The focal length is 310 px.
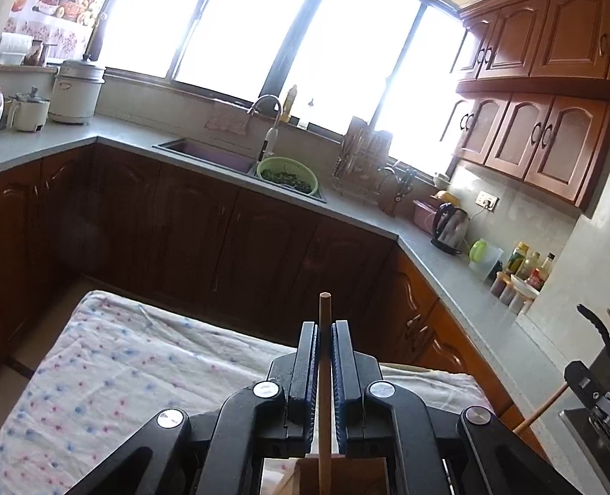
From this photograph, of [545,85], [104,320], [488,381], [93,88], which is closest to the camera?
[104,320]

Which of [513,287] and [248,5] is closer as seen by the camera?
[513,287]

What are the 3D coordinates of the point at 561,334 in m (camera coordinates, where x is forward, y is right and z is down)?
(0.703, 0.797, 0.274)

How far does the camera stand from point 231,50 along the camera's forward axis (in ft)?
5.380

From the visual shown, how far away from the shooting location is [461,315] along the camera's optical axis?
80.3 cm

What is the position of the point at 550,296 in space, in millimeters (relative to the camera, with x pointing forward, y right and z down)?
(798, 814, 161)

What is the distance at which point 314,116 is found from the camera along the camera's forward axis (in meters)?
1.810

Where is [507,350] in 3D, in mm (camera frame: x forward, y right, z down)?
(679, 541, 277)

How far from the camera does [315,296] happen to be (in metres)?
1.442

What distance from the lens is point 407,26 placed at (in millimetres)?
1601

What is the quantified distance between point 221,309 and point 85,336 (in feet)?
3.678

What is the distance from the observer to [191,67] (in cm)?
166.1

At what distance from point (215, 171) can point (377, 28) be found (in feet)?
4.706

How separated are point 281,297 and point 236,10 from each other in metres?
1.766

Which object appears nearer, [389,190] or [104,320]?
[104,320]

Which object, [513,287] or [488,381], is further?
[513,287]

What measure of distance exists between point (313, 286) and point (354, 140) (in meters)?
0.798

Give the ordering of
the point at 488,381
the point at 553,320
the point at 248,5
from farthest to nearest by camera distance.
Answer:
the point at 248,5 > the point at 553,320 > the point at 488,381

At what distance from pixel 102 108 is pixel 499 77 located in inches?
87.80

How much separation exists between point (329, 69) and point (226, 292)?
4.750 feet

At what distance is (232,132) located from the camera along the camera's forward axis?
1637 mm

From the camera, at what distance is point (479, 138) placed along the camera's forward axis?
135.1 cm

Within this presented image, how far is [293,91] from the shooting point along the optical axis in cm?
159.2
